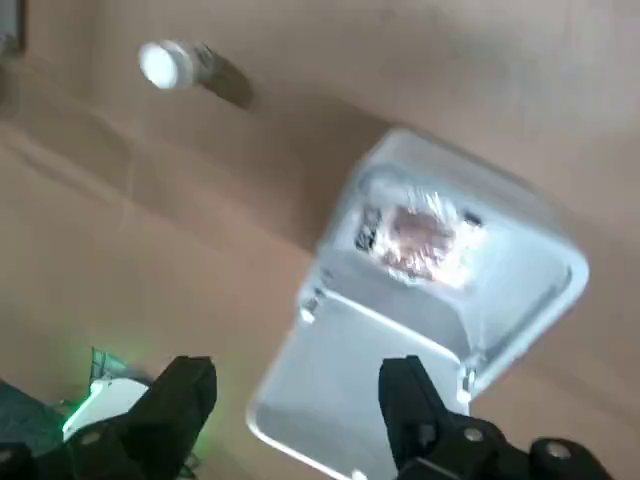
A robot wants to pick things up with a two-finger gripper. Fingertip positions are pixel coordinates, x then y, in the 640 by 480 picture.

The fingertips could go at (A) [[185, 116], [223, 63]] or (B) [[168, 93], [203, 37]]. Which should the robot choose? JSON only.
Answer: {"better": "B", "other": "slips"}

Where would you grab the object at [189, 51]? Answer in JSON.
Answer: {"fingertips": [[175, 28], [191, 98]]}

